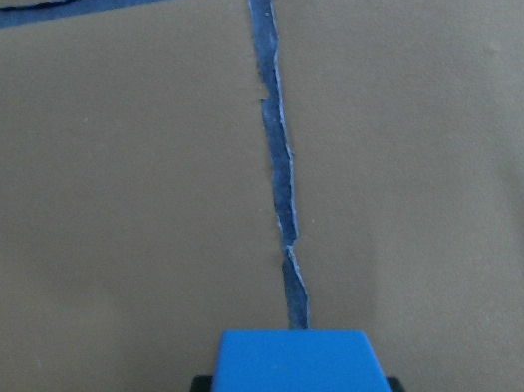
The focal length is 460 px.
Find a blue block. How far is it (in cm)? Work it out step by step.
Location: (258, 361)
Edge pixels: (218, 361), (377, 361)
Apparent span = 377 - 218 = 159 px
Real span: about 4.5 cm
Depth = focal length * real span / apparent span = 460 * 4.5 / 159 = 13.0 cm
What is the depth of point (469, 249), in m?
0.171
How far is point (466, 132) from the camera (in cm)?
16.9
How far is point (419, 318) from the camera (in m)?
0.174
